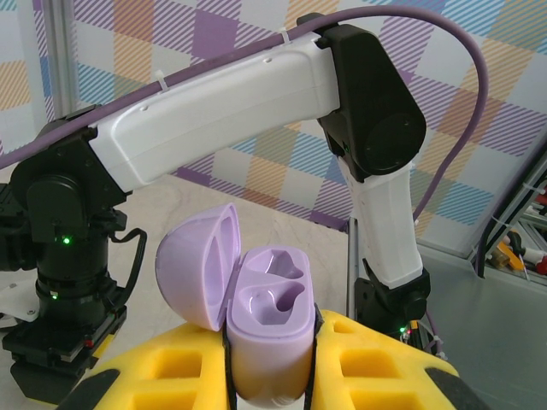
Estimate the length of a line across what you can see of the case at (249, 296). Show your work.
True size: about 5.0 cm
Opposite edges: (189, 218), (309, 373)
Apparent size = sqrt((309 - 189)^2 + (373 - 218)^2) = 196 px
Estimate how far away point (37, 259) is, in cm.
28.1
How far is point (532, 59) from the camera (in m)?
0.584
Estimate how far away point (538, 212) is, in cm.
105.1
